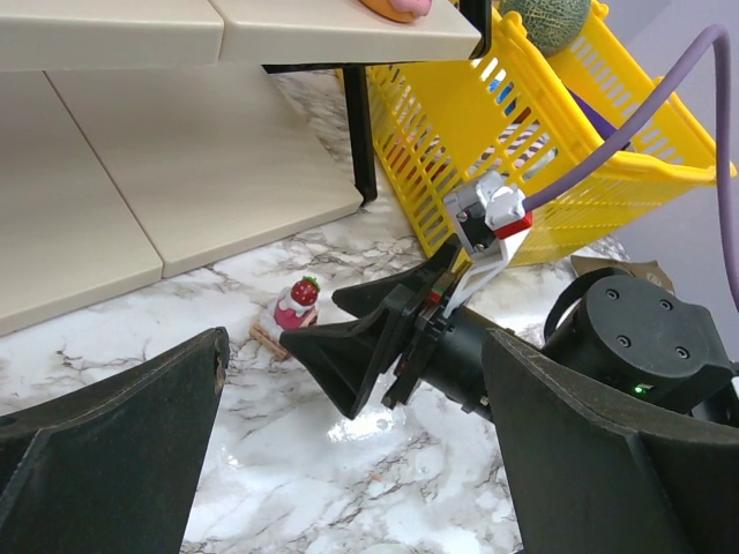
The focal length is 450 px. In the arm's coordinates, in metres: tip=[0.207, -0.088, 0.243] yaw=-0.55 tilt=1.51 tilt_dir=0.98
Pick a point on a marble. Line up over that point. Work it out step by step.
Marble: pixel (298, 478)
Spot straight below the gripper: (209, 481)
Error right in the image ≈ 0.065 m
Error up in the image ≈ 0.009 m
Image right, in the arm's axes = (cos(yaw), sin(yaw)) = (cos(-0.55), sin(-0.55)) = (0.853, -0.523)
Image up, in the arm's axes = (-sin(yaw), cos(yaw)) = (0.523, 0.853)
Move = error right * image right + error up * image up = 0.065 * (0.853, -0.523) + 0.009 * (0.523, 0.853) = (0.060, -0.026) m
Target = tip + move = (0.207, -0.088) + (0.060, -0.026) = (0.267, -0.114) m
Distance to move = sqrt(0.060^2 + (-0.026)^2) = 0.065 m
Lined up already (within 0.02 m)? 0.065 >= 0.02, so no
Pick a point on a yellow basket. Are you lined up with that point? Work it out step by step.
Yellow basket: pixel (442, 129)
Spot straight below the gripper: (209, 481)
Error right in the image ≈ 0.149 m
Error up in the image ≈ 0.341 m
Image right, in the arm's axes = (cos(yaw), sin(yaw)) = (cos(-0.55), sin(-0.55)) = (0.853, -0.523)
Image up, in the arm's axes = (-sin(yaw), cos(yaw)) = (0.523, 0.853)
Move = error right * image right + error up * image up = 0.149 * (0.853, -0.523) + 0.341 * (0.523, 0.853) = (0.305, 0.213) m
Target = tip + move = (0.207, -0.088) + (0.305, 0.213) = (0.512, 0.125) m
Distance to move = sqrt(0.305^2 + 0.213^2) = 0.372 m
Lined up (within 0.02 m)? 0.372 >= 0.02, so no
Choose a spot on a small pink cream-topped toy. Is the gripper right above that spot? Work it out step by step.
Small pink cream-topped toy: pixel (293, 311)
Spot straight below the gripper: (209, 481)
Error right in the image ≈ 0.030 m
Error up in the image ≈ 0.121 m
Image right, in the arm's axes = (cos(yaw), sin(yaw)) = (cos(-0.55), sin(-0.55)) = (0.853, -0.523)
Image up, in the arm's axes = (-sin(yaw), cos(yaw)) = (0.523, 0.853)
Move = error right * image right + error up * image up = 0.030 * (0.853, -0.523) + 0.121 * (0.523, 0.853) = (0.089, 0.088) m
Target = tip + move = (0.207, -0.088) + (0.089, 0.088) = (0.296, 0.000) m
Distance to move = sqrt(0.089^2 + 0.088^2) = 0.125 m
Lined up (within 0.02 m)? 0.125 >= 0.02, so no
